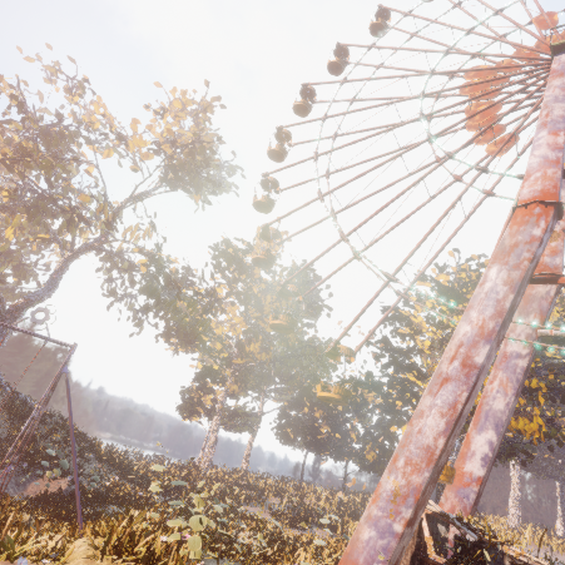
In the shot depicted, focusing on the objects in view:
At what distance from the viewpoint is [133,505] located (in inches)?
947

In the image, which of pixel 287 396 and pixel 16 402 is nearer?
pixel 16 402

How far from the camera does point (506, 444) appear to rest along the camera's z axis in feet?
93.4

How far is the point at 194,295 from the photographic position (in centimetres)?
3365

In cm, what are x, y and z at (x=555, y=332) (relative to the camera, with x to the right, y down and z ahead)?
(1298, 230, 1853)

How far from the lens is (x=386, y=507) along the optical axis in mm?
12477

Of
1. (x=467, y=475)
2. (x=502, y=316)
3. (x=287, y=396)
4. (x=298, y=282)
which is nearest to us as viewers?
(x=502, y=316)

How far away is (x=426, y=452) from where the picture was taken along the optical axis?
42.1 ft

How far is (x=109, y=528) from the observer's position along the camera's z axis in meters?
14.4

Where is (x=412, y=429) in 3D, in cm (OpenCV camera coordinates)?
(432, 471, 1342)

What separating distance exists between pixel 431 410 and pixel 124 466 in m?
25.0

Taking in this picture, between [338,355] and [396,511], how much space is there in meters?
9.79

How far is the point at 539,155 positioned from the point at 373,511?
1578cm

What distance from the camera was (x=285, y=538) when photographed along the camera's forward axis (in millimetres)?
22160

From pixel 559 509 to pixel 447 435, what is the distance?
67936 millimetres

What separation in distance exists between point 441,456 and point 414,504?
1644mm

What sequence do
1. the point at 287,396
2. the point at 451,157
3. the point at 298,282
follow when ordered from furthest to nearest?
1. the point at 287,396
2. the point at 298,282
3. the point at 451,157

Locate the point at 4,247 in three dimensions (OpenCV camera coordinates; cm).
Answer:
(-2176, -299, 3286)

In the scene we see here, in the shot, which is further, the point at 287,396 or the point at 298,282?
the point at 287,396

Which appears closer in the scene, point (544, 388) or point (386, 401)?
point (544, 388)

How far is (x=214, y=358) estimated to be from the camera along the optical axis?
56084 millimetres

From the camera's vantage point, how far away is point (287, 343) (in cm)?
4887

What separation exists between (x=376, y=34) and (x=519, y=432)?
35.4 m
